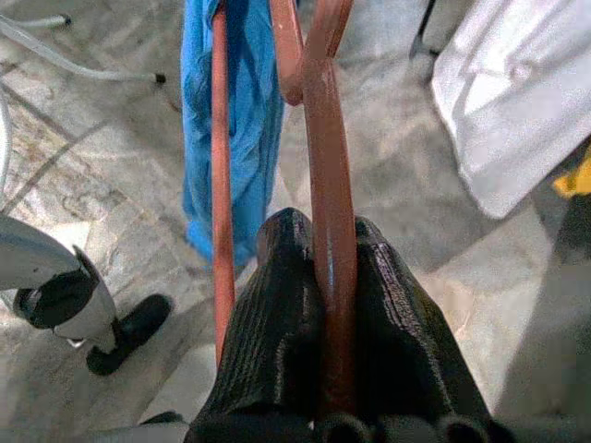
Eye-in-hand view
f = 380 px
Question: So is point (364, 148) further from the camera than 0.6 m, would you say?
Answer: Yes.

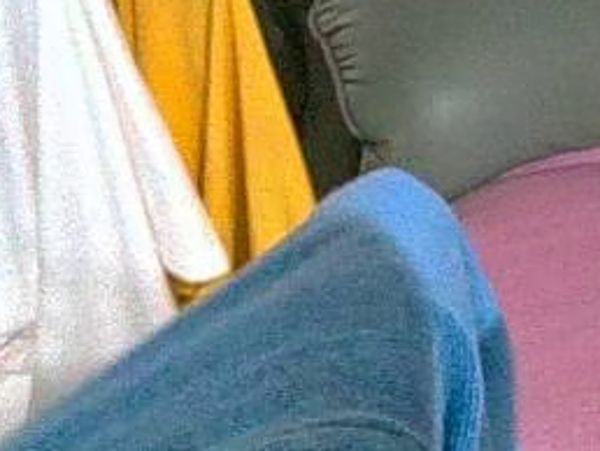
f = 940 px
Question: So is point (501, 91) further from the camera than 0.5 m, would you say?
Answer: Yes.

